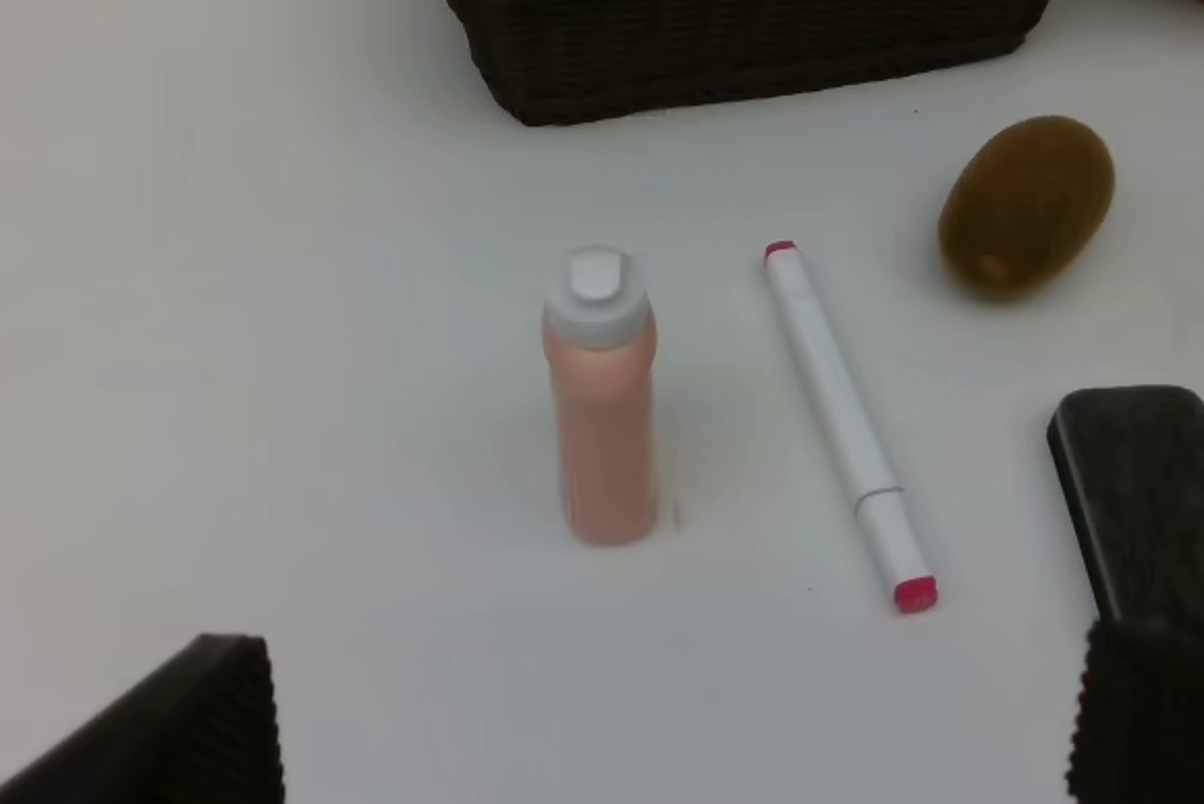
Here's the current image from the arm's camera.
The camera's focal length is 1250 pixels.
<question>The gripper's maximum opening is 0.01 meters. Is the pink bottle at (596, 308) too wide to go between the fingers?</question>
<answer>yes</answer>
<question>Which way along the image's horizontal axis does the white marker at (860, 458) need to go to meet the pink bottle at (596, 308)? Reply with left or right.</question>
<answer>left</answer>
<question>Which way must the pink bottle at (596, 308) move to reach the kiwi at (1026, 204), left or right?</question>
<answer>right</answer>
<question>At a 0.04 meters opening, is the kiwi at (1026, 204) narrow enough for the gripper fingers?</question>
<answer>no</answer>
